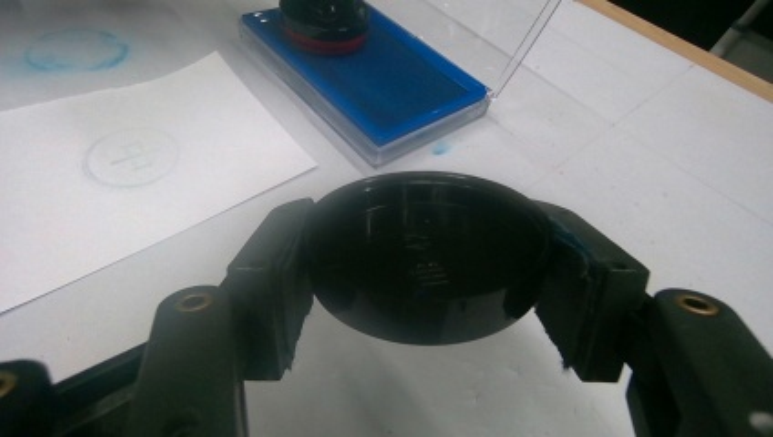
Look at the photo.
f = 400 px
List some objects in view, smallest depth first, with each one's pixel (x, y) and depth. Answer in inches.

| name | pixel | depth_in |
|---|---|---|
| white paper sheet | [92, 181] | 6.6 |
| blue ink pad | [394, 95] | 8.4 |
| blue ink pad | [66, 50] | 8.6 |

